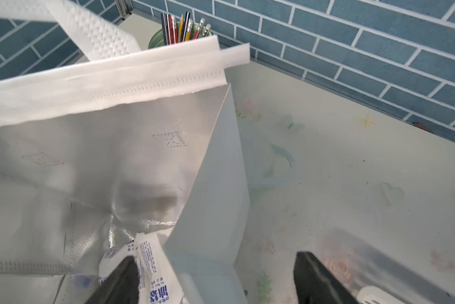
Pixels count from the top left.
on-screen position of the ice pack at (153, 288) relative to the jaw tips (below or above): Below.
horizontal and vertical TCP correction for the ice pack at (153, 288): 79 mm to the left; 220 mm down.
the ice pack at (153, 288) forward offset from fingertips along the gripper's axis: 122 mm.
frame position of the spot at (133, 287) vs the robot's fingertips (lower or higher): Lower.
